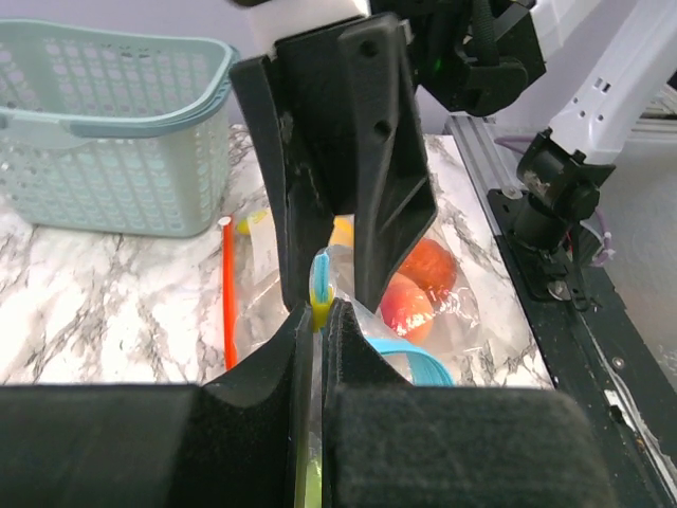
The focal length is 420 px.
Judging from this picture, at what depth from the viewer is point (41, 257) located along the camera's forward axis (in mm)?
464

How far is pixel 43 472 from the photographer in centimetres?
2.9

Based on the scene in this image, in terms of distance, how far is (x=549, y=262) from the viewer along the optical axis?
0.513 m

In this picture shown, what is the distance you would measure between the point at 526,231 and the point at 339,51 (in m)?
0.416

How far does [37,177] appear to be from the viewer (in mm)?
421

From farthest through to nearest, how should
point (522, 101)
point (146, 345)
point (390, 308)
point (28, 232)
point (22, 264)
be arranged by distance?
point (522, 101) > point (28, 232) > point (22, 264) > point (146, 345) > point (390, 308)

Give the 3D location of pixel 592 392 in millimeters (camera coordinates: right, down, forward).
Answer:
(251, 133, 412)

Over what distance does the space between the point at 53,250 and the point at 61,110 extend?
204 millimetres

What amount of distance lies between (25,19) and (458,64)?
0.508 meters

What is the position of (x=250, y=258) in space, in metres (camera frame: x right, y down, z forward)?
(-0.108, -0.001, 0.487)

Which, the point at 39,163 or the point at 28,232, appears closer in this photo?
the point at 39,163

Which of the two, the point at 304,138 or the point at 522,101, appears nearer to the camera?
the point at 304,138

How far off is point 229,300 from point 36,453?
1.398 feet

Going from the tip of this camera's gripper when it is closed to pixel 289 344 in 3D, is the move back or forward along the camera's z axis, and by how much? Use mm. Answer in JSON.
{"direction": "back", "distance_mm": 49}

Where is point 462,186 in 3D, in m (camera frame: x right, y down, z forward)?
(0.181, -0.109, 0.622)

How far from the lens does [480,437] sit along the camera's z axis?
0.031 m

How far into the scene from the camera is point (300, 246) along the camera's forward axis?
202 mm

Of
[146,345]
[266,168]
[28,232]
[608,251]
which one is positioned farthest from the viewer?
[608,251]

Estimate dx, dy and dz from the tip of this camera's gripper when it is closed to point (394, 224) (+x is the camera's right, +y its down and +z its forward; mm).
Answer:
(33, -36, 58)

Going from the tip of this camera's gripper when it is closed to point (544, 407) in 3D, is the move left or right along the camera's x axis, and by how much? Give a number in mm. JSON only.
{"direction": "right", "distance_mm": 23}

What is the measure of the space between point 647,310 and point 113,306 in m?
0.605

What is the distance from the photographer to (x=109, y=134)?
0.364m

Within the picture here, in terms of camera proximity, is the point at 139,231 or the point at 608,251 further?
the point at 608,251

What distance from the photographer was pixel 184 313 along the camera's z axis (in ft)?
1.419

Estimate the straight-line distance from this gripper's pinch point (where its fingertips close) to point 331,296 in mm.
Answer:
6

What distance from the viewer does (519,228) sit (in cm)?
52.7

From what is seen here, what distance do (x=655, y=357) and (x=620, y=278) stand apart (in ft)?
0.363
